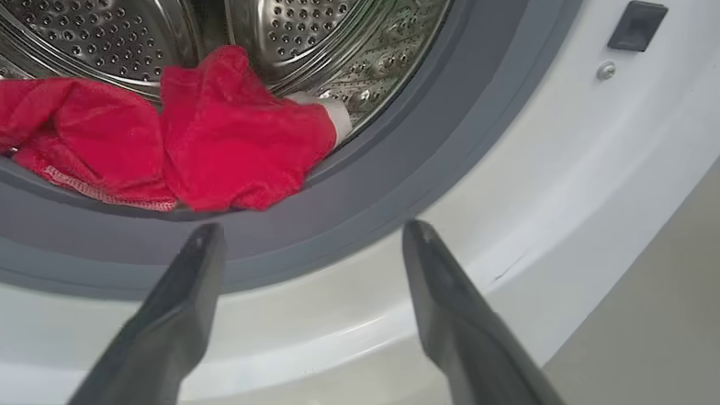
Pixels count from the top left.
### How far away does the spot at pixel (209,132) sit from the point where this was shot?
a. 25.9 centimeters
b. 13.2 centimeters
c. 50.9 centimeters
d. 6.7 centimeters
a

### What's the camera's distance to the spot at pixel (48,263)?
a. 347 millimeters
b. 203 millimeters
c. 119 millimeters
b

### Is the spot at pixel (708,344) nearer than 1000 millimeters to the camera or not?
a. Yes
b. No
a

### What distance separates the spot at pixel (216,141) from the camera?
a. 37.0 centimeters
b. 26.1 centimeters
b

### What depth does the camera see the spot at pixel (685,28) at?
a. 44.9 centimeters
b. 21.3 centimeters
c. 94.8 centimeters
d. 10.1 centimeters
b

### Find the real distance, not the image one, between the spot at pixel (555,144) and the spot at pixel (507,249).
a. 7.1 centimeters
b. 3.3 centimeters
a

